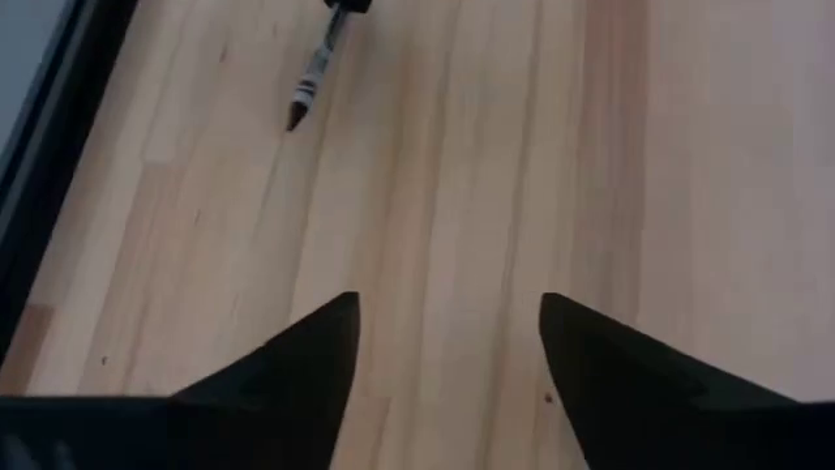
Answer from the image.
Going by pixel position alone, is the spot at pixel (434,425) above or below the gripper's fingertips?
below
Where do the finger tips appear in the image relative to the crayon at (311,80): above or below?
below
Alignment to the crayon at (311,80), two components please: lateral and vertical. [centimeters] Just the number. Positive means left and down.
6.3, -5.8
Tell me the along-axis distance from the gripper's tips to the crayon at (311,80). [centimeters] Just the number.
11.8
